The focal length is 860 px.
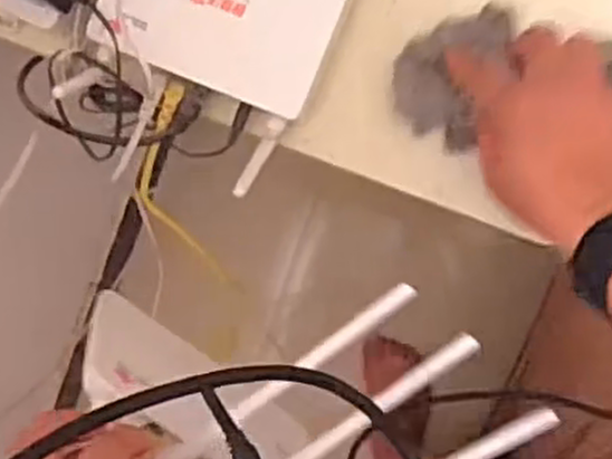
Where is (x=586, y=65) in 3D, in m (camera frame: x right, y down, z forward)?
(0.157, -0.093, 0.488)

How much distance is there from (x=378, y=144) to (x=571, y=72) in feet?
0.451

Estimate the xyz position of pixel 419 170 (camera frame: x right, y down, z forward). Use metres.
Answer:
(0.074, -0.039, 0.566)

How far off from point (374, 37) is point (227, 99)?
0.351 ft

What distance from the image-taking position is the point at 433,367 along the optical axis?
1.617ft

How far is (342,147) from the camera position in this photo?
573 mm

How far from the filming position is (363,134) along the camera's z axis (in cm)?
57.3

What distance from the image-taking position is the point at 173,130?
1.813 ft

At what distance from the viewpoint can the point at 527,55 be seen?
1.635ft

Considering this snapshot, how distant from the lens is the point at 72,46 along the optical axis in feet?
1.812

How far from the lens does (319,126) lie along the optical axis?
1.877 feet

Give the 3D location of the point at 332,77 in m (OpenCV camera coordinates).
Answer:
(0.017, -0.102, 0.570)

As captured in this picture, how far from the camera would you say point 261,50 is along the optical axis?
1.759 ft

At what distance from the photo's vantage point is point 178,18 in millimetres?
536

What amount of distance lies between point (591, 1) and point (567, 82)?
9.8 centimetres

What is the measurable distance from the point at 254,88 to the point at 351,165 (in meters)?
0.086

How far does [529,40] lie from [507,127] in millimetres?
60
